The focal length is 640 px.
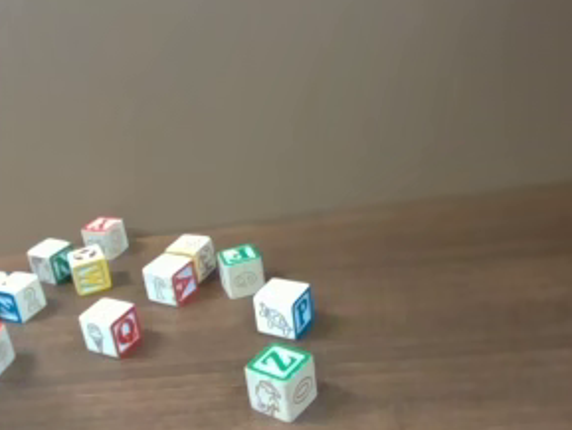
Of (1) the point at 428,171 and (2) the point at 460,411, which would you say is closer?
(2) the point at 460,411

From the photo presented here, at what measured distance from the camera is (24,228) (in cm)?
63.2

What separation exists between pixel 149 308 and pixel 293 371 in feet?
0.600

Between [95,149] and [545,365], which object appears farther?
[95,149]

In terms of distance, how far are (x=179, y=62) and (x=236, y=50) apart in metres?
0.052

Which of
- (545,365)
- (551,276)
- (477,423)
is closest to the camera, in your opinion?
(477,423)

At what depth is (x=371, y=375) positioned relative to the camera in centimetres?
40.7

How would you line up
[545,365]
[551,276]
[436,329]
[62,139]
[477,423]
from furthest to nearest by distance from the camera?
[62,139] → [551,276] → [436,329] → [545,365] → [477,423]

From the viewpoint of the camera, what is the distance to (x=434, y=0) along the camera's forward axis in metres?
0.568

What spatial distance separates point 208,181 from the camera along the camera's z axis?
0.623 meters

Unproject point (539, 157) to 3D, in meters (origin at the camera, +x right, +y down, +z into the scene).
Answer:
(0.233, -0.053, 0.631)

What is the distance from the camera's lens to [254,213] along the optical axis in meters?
0.639

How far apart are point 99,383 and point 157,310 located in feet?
0.307

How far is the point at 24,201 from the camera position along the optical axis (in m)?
0.620

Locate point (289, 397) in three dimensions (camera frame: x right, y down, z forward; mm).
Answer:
(2, 105, 367)

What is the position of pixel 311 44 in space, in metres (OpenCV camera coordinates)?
(0.021, -0.149, 0.576)

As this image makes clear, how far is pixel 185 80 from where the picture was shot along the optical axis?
1.909 feet

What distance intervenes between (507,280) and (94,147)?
14.95 inches

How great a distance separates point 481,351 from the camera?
418 mm

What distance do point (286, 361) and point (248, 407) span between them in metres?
0.040

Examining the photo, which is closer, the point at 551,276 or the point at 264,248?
the point at 551,276

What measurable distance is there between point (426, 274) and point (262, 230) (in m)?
0.172

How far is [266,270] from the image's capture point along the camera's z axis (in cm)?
54.5
